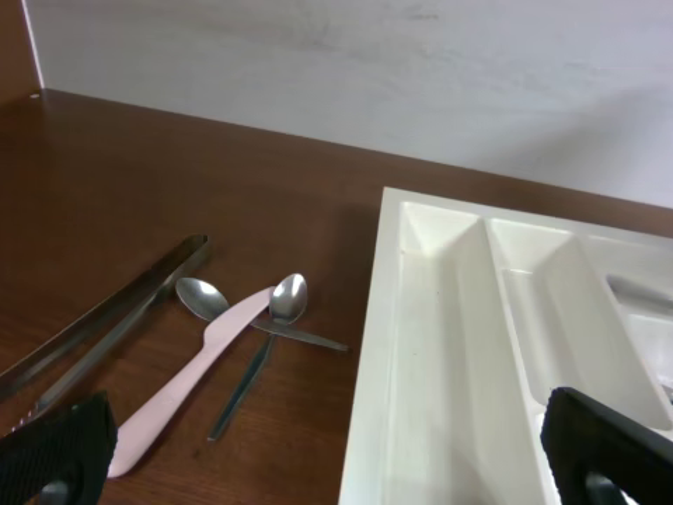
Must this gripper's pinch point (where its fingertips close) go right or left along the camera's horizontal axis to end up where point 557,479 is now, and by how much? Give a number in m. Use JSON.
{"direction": "right", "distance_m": 0.046}

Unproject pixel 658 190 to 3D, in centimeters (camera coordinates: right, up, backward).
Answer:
(40.4, 7.8, -56.9)

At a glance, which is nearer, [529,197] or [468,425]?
[468,425]

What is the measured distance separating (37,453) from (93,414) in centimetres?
1.7

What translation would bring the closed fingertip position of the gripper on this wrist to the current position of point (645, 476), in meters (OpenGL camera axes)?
(0.047, 0.001, 0.029)

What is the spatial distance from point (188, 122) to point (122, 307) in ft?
1.182

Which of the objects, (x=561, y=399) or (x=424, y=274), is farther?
(x=424, y=274)

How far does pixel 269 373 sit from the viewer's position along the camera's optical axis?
0.297m

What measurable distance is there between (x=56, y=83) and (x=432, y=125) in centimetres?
53.2

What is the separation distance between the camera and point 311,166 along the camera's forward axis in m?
0.549

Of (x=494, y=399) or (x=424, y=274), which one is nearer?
(x=494, y=399)

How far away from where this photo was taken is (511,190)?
22.21 inches

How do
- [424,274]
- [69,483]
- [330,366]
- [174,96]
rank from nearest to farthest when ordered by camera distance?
[69,483] < [330,366] < [424,274] < [174,96]

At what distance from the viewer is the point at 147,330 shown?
0.312 m

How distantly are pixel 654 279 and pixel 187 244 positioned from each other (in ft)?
1.358

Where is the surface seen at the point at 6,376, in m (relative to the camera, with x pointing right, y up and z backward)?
(-0.196, -0.074, -0.266)

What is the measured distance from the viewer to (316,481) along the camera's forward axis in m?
0.243

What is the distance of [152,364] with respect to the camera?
290mm

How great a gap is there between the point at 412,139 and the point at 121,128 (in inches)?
14.66

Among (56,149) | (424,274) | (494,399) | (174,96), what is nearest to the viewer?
(494,399)

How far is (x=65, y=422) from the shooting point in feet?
0.257

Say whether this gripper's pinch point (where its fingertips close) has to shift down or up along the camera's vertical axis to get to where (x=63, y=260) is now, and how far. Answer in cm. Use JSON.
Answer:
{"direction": "up", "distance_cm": 2.8}

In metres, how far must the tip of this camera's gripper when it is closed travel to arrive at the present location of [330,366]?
0.216

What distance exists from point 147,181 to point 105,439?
42.5cm

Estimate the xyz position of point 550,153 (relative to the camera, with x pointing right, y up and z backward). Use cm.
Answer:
(26.8, 12.4, -57.1)

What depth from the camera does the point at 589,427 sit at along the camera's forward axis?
0.080 meters

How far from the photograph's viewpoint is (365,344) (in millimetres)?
260
